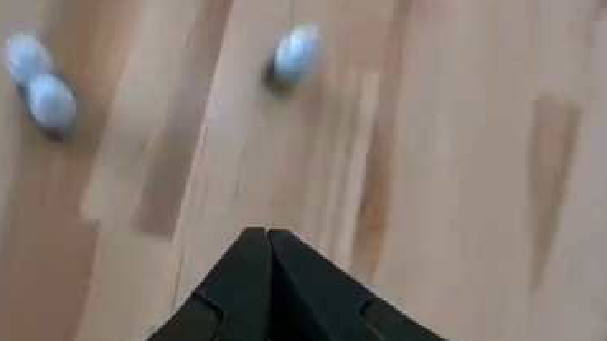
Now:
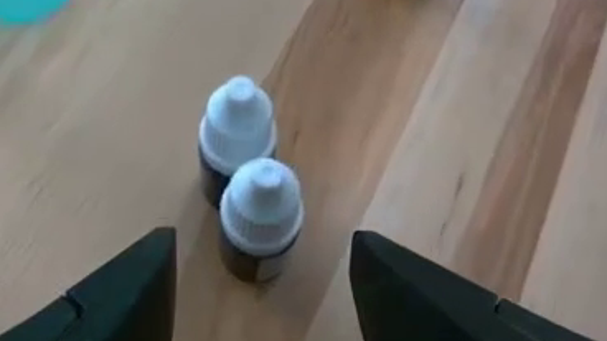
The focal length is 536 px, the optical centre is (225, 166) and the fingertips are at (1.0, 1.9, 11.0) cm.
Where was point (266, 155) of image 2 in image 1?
[47, 72]
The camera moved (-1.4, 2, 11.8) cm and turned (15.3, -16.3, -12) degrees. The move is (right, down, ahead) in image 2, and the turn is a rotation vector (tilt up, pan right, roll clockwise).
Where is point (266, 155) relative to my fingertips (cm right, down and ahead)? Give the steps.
In image 1: (47, 72)
Lens distortion: small
With the camera's turn undone = (47, 72) rotated by (-15.3, 16.3, 12) degrees = (214, 200)
Parallax in x = 214 - 266 = -52 px
Pixels from centre = 214 - 225 = -11 px
Depth = (focal length · move right - pixels from centre · move ahead) / parallax = (536 · (-1.4) - (-11) · 11.8) / (-52) = (-750.4 - (-129.8)) / (-52) = -620.6 / (-52) = 11.9 cm
Right of the camera = (x - centre x) · depth / focal length = (266 - 225) · 11.9 / 536 = 0.9 cm
Down from the camera = (y - centre y) · depth / focal length = (155 - 166) · 11.9 / 536 = -0.2 cm
Offset = (right, down, depth) - fingertips = (0.9, -0.2, 11.9) - (1.0, 1.9, 11.0) = (-0.1, -2.1, 0.9) cm
Between the fingers? no
